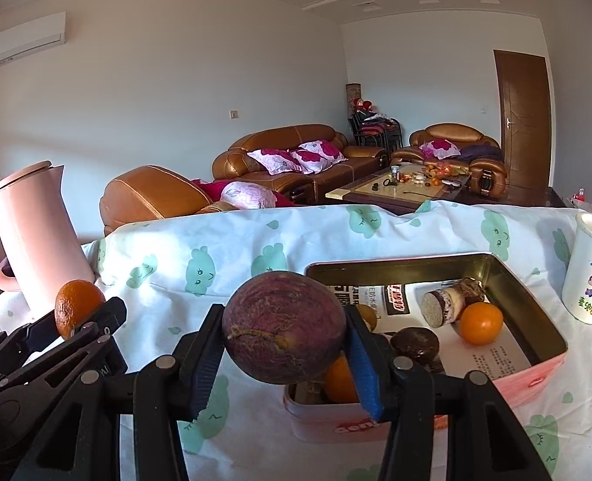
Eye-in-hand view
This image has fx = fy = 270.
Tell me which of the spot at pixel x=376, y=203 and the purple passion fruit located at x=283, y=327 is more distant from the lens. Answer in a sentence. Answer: Between the spot at pixel x=376, y=203 and the purple passion fruit located at x=283, y=327, the one lying at greater depth is the spot at pixel x=376, y=203.
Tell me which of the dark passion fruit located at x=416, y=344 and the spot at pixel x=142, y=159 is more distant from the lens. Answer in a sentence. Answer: Between the dark passion fruit located at x=416, y=344 and the spot at pixel x=142, y=159, the one lying at greater depth is the spot at pixel x=142, y=159.
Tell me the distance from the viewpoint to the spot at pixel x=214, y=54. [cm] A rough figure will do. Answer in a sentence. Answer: The spot at pixel x=214, y=54 is at a depth of 226 centimeters.
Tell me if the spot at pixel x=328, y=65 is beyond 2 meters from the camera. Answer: Yep
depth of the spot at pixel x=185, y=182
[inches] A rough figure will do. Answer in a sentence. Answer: The spot at pixel x=185, y=182 has a depth from the camera of 48 inches.
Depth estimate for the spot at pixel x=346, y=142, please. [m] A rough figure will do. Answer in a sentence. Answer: From where the picture was taken, the spot at pixel x=346, y=142 is about 3.77 meters away.
